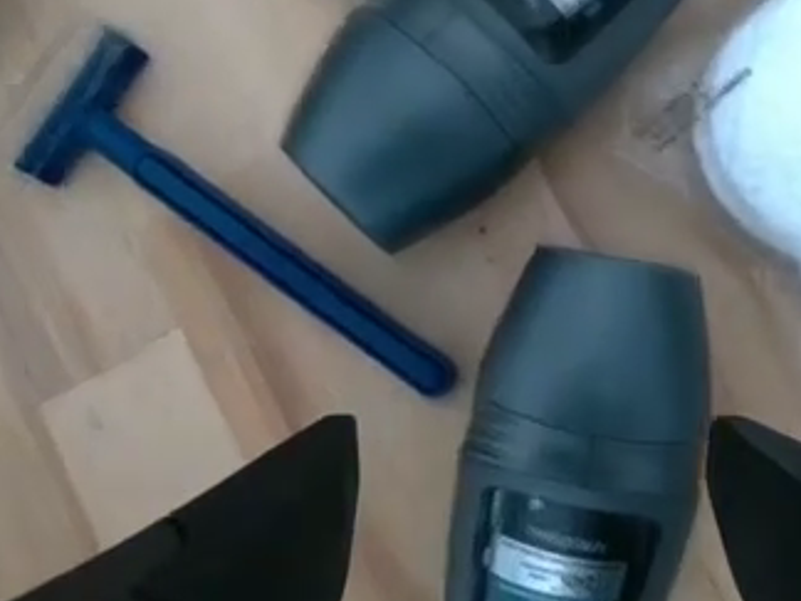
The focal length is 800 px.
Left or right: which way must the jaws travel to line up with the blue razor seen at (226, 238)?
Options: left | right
left
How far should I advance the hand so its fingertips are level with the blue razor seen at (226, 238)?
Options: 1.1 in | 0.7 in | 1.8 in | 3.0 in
3.0 in
